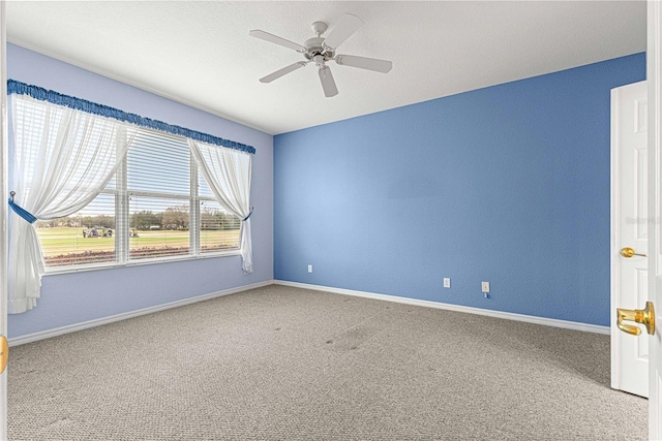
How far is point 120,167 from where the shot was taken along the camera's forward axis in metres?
3.42

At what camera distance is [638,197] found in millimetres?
1864

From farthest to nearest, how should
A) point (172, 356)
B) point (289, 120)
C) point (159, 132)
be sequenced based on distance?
point (289, 120), point (159, 132), point (172, 356)

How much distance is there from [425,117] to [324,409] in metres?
3.48

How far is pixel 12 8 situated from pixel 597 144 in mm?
4949

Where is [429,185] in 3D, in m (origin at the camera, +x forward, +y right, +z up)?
(3.95, 1.26, 0.45)

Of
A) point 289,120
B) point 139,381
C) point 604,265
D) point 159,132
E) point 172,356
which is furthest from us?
point 289,120

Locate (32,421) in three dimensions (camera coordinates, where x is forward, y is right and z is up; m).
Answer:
(1.67, -1.61, -1.09)

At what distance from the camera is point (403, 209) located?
13.5ft

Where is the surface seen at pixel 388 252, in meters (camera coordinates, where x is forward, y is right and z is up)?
(4.26, 0.79, -0.44)

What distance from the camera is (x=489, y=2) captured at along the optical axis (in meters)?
2.18

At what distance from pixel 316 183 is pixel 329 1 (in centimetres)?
295

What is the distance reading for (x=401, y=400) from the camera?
1883 millimetres

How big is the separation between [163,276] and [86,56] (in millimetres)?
2398

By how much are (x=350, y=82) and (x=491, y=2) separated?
5.00ft

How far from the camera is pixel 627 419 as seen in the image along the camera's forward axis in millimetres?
1686

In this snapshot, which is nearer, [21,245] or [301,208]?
[21,245]

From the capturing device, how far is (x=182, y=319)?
11.1ft

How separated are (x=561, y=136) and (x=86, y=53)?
4.62 meters

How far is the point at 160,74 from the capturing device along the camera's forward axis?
323 cm

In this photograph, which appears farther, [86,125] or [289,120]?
[289,120]

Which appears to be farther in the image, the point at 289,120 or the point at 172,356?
the point at 289,120

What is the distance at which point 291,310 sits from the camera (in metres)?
3.78
